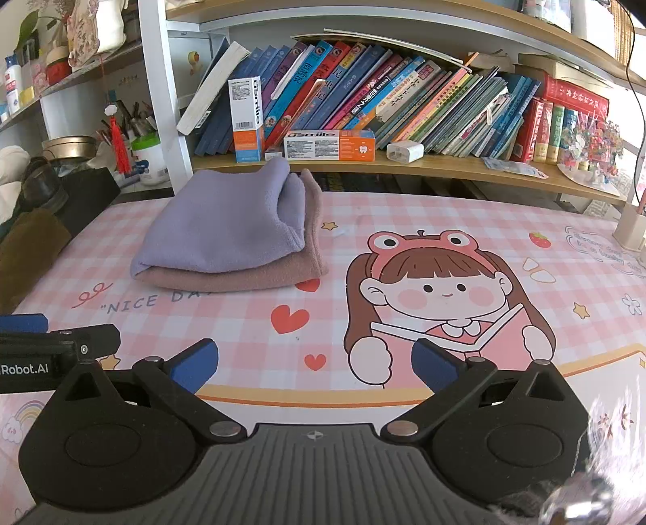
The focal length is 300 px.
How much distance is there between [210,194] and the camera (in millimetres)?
350

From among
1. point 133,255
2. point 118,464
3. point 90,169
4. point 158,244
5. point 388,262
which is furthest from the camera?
point 90,169

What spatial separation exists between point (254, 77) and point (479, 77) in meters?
0.375

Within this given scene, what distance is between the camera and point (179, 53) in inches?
16.44

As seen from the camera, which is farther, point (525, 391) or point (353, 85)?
point (353, 85)

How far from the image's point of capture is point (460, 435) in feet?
0.163

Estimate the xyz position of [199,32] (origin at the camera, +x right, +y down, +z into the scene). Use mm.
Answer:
(-210, -441, 403)

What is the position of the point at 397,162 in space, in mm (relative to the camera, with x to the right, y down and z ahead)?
(135, -169, 446)

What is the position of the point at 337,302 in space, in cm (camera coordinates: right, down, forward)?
(2.3, 3.0, 27.2)

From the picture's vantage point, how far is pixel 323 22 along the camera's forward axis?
18.84 inches

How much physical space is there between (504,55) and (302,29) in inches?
16.87

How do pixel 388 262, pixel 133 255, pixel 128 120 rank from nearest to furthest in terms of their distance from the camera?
pixel 388 262, pixel 133 255, pixel 128 120

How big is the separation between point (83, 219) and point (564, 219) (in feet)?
2.807

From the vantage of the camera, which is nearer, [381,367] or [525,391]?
[525,391]

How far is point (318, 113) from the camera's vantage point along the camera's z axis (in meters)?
0.460

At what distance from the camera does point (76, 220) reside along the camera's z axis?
1.360 feet

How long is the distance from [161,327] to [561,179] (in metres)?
0.684

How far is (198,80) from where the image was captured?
1.670ft

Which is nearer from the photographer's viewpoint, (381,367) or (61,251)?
(381,367)

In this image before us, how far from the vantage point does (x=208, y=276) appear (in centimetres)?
27.9

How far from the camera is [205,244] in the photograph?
278 millimetres

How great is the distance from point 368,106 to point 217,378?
0.447m

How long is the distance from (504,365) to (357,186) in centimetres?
47.7
